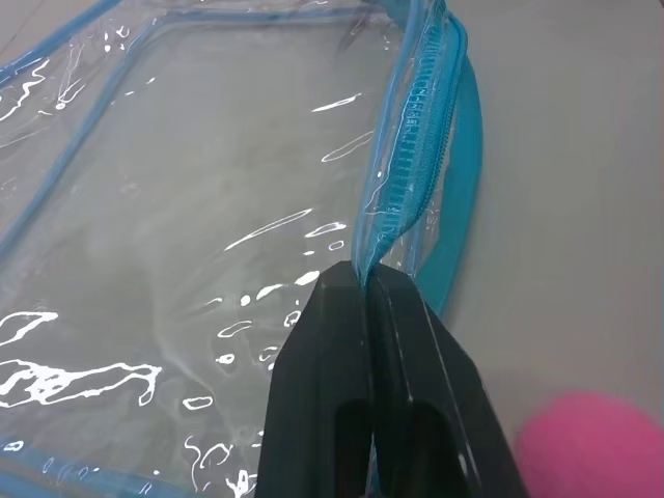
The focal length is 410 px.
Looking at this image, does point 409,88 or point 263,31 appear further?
point 263,31

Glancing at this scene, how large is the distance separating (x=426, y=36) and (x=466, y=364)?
9.9 cm

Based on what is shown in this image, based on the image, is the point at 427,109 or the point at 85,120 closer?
the point at 427,109

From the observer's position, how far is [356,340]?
0.065 metres

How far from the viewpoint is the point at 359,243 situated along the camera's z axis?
0.305 ft

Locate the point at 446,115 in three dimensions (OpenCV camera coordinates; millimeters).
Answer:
(30, -36, 108)

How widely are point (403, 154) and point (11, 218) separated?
20.7 cm

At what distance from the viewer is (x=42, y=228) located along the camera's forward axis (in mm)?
197

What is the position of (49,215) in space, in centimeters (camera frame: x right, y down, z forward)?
(-14.0, -1.8, 20.1)

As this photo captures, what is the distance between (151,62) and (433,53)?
0.207m

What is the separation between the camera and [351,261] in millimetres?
91

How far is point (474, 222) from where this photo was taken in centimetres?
16.1

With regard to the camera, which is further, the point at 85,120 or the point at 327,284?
the point at 85,120

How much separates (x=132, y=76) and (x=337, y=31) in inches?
5.08

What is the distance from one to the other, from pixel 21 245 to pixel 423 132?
19.5 cm

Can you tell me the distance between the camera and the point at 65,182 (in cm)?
21.2

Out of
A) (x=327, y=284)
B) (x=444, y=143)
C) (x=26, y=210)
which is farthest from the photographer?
(x=26, y=210)

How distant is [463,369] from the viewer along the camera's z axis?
62 millimetres

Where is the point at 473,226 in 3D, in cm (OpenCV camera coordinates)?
(5.5, -0.9, 16.0)

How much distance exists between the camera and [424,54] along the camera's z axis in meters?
0.115

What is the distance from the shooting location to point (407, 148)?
98 millimetres

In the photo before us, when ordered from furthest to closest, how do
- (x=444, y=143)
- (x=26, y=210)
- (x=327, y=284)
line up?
(x=26, y=210), (x=444, y=143), (x=327, y=284)

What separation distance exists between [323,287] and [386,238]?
2.2cm
